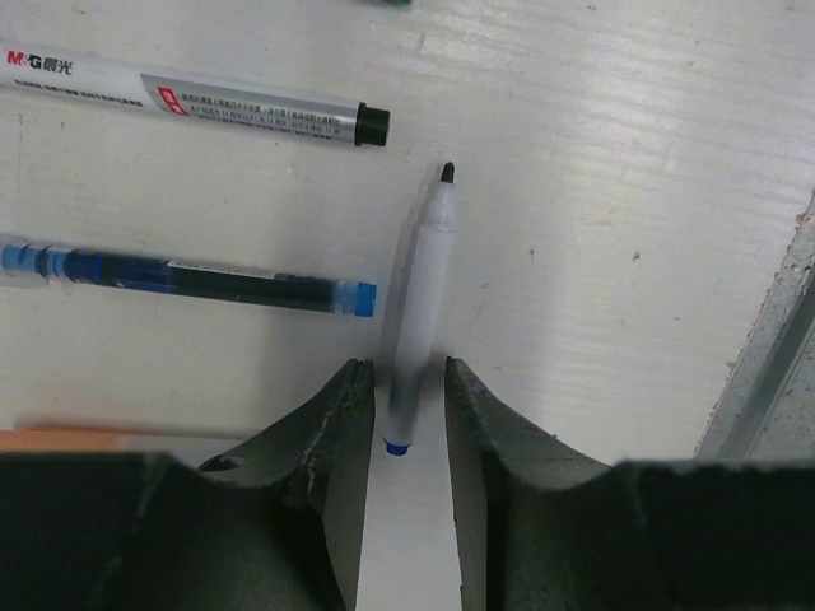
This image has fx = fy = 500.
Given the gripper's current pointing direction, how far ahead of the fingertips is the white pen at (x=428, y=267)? 0.016 m
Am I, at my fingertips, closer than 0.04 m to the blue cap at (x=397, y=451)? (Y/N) Y
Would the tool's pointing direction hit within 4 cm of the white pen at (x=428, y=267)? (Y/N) Y
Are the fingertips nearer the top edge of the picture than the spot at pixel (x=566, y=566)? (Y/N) Y
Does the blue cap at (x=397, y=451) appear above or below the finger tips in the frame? below
